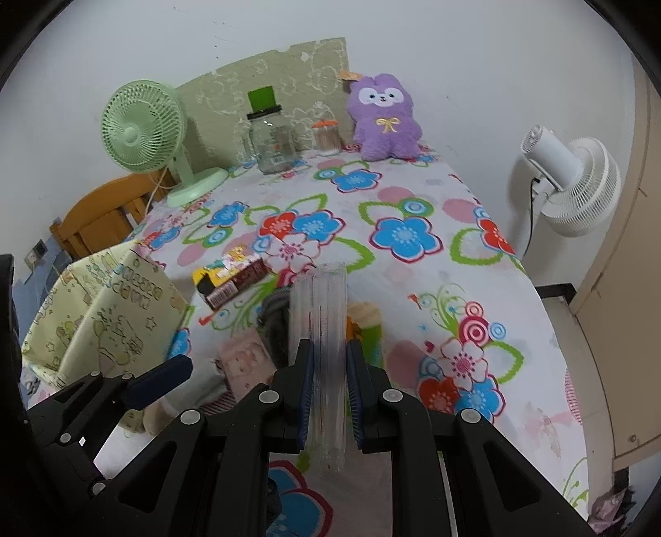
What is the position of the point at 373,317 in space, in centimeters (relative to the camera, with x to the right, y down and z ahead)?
(2.7, 2.1, 15.1)

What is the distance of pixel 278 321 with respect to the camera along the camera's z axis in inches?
7.23

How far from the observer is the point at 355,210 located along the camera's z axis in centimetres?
32.7

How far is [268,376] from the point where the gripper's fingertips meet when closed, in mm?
72

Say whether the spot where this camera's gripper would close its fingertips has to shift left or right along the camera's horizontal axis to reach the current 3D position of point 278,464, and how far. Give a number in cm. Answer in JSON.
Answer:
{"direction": "left", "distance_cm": 3.4}

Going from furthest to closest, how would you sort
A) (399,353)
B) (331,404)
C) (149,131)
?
(149,131) > (399,353) > (331,404)

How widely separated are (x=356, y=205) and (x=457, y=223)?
0.450 feet

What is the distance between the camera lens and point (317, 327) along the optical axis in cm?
12.3

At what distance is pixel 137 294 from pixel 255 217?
22.3 cm

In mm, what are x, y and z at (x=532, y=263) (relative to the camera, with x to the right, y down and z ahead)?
(831, -81, 789)

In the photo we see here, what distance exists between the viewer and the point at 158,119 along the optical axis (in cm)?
32.2

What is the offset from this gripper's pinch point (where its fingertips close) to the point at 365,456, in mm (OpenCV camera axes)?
(22, 73, 3)

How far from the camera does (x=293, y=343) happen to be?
126 mm

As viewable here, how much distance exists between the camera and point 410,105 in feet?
1.34

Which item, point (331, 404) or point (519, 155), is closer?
point (331, 404)

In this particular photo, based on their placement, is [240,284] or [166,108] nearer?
[240,284]

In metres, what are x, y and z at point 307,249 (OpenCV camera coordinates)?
(-0.024, -0.038, 0.285)

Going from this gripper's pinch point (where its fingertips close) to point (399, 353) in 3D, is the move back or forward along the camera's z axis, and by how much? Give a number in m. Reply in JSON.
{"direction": "forward", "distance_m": 0.050}

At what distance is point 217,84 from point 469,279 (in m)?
0.68

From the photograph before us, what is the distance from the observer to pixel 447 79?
1.331 ft

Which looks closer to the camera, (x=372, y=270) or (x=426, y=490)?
(x=426, y=490)

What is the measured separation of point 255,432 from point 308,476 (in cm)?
10.6

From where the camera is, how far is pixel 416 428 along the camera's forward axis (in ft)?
0.20

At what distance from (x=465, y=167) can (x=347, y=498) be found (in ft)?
2.40

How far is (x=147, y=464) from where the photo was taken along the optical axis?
1.65 inches

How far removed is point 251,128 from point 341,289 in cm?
46.2

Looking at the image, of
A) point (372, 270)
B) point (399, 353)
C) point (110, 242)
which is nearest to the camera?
point (399, 353)
